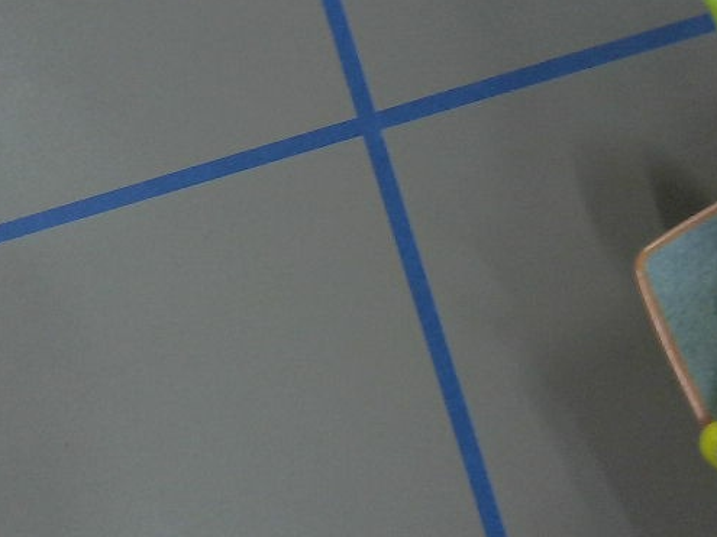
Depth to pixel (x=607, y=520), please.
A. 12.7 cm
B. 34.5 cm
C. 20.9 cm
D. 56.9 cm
B. 34.5 cm
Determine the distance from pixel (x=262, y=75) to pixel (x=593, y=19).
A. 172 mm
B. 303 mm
A. 172 mm
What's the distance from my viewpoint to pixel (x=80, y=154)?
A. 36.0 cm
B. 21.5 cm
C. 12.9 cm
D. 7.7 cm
A. 36.0 cm
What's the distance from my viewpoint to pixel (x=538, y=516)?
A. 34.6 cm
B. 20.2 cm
A. 34.6 cm
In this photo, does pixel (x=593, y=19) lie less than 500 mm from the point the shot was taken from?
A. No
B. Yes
B. Yes
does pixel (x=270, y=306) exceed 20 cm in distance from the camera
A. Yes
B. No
A. Yes
